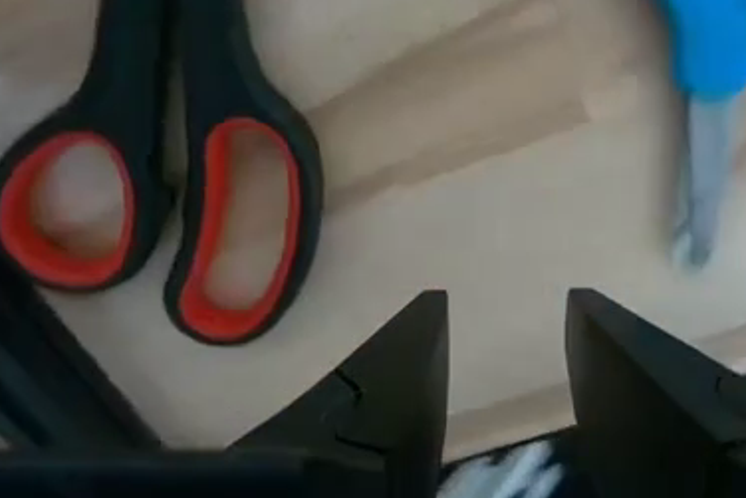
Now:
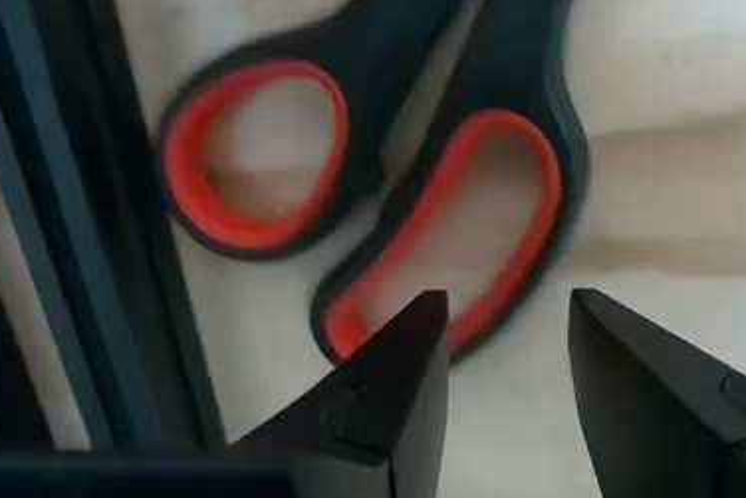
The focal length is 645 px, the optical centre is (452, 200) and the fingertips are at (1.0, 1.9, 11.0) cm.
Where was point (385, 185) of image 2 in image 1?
[178, 197]
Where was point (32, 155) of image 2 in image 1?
out of view
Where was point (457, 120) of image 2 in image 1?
[203, 136]
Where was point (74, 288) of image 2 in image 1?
out of view
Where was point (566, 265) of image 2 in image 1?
[331, 209]
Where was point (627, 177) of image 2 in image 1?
[348, 130]
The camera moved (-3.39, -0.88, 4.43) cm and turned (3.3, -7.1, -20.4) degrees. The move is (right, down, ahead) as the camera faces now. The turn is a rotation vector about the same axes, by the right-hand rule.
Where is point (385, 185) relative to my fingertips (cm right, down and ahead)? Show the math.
In image 1: (178, 197)
Lens distortion: small
With the camera's turn undone = (178, 197) rotated by (-3.3, 7.1, 20.4) degrees = (278, 155)
Disparity in x = 278 - 385 = -107 px
Pixels from centre = 278 - 452 = -174 px
Depth = (focal length * move right - pixels from centre * move ahead) / disparity = (645 * (-3.39) - (-174) * 4.43) / (-107) = (-2186.55 - (-770.82)) / (-107) = -1415.73 / (-107) = 13.2 cm
Right of the camera = (x - centre x) * depth / focal length = (385 - 452) * 13.2 / 645 = -1.4 cm
Down from the camera = (y - centre y) * depth / focal length = (185 - 200) * 13.2 / 645 = -0.3 cm
From the fingertips = (right, down, depth) - fingertips = (-1.4, -0.3, 13.2) - (1.0, 1.9, 11.0) = (-2.4, -2.2, 2.2) cm
Between the fingers? no
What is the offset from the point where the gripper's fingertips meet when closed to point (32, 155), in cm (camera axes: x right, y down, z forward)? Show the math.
In image 1: out of view, so can't triangulate
Estimated depth: about 13.6 cm
Right of the camera: about -9.0 cm
Down from the camera: about -1.0 cm
From the fingertips = (right, down, depth) - fingertips = (-9.0, -1.0, 13.6) - (1.0, 1.9, 11.0) = (-10.0, -2.9, 2.6) cm
Between the fingers? no
